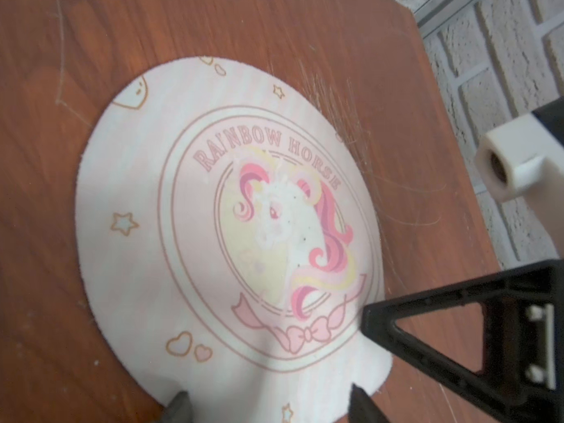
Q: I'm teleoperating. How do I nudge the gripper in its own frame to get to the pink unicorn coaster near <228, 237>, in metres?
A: It's 0.020 metres to the left, 0.032 metres up and 0.049 metres forward.
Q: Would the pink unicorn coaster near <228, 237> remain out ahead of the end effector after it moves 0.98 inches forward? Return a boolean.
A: true
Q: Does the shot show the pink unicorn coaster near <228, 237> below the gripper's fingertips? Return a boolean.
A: False.
